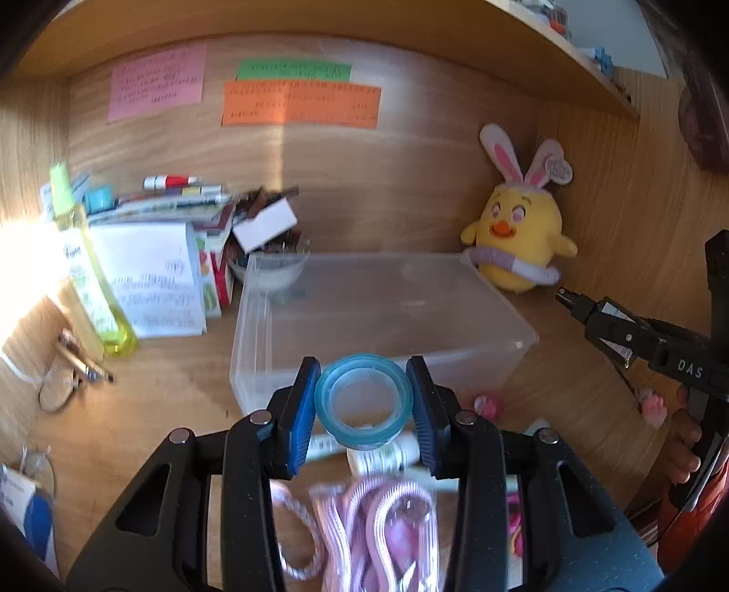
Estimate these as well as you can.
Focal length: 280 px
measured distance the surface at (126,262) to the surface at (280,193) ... 0.185 m
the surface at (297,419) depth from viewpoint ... 0.079 m
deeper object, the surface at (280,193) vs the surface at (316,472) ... the surface at (280,193)
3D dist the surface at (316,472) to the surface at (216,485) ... 0.077 m
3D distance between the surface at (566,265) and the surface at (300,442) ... 0.481 m
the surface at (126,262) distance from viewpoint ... 0.186 m
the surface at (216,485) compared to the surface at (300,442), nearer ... the surface at (300,442)
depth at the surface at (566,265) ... 0.385 m
